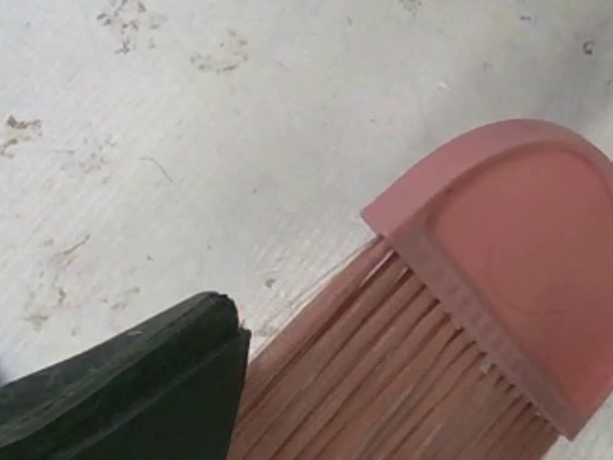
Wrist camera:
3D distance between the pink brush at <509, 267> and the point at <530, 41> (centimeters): 21
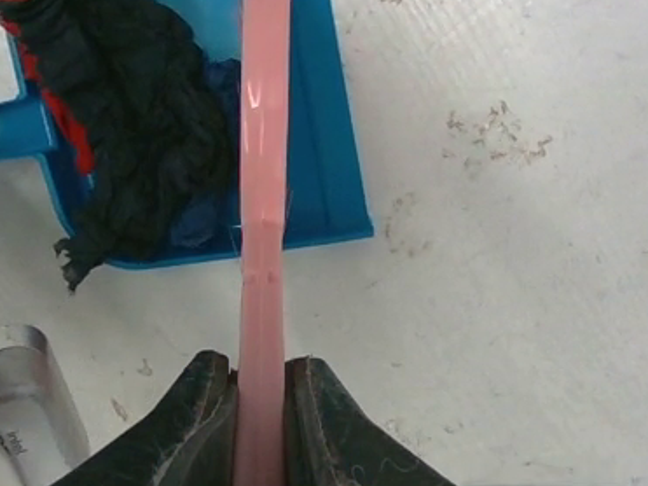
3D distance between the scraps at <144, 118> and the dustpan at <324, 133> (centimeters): 7
